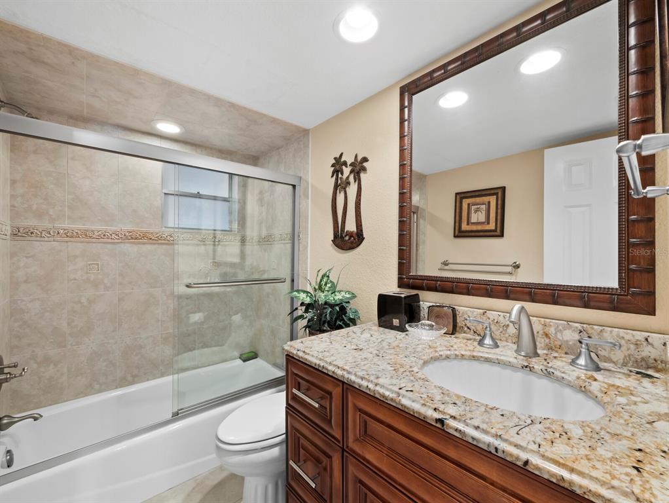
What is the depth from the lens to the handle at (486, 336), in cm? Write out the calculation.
Opposite edges: (466, 319), (498, 347)
Real size across the view ≈ 13.1 cm
Size in pixels = √((498 - 466)² + (347 - 319)²) = 43 px
Focal length ≈ 270 px
Depth = focal length · real size / size in pixels = 270 · 13.1 / 43 = 82.3 cm
